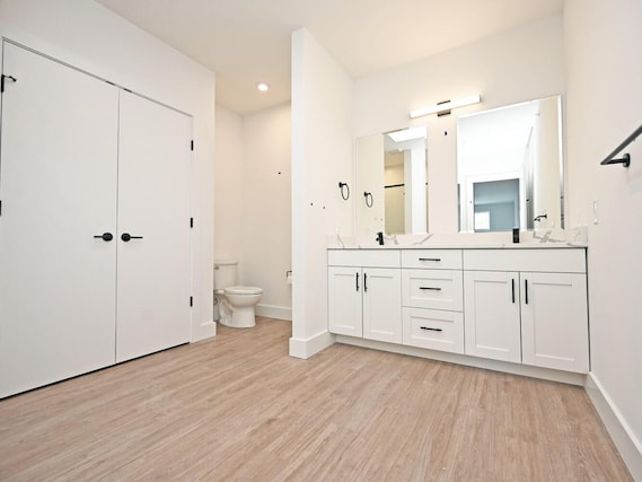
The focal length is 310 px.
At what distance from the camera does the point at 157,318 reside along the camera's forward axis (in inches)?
103

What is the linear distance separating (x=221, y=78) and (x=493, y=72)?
2.62 meters

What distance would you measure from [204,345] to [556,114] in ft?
11.3

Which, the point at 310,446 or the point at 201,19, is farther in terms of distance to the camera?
the point at 201,19

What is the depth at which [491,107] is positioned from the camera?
2586 millimetres

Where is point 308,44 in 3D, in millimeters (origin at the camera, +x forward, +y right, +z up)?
(2581, -96, 1614)

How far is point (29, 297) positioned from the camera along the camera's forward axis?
1944mm

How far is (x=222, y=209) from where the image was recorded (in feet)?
13.0

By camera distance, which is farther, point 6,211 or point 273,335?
point 273,335

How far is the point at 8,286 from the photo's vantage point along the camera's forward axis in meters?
1.87

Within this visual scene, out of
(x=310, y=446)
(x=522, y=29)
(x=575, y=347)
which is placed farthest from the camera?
(x=522, y=29)

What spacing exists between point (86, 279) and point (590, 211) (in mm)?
3162

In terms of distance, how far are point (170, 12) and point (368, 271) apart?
2481 millimetres

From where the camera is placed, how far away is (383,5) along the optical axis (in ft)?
7.43

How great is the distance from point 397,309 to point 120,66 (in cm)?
281

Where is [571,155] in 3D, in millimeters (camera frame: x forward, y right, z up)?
(2134, 1772, 605)

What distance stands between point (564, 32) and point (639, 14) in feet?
5.25

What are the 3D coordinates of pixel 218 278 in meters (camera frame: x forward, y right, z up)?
(3.60, -1.15, -0.42)

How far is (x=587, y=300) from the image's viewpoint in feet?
5.74

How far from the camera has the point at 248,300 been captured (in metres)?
3.35

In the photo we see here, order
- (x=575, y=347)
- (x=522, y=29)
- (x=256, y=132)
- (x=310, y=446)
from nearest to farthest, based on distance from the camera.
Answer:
(x=310, y=446), (x=575, y=347), (x=522, y=29), (x=256, y=132)

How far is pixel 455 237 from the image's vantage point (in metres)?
2.69

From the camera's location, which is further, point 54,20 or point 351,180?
point 351,180
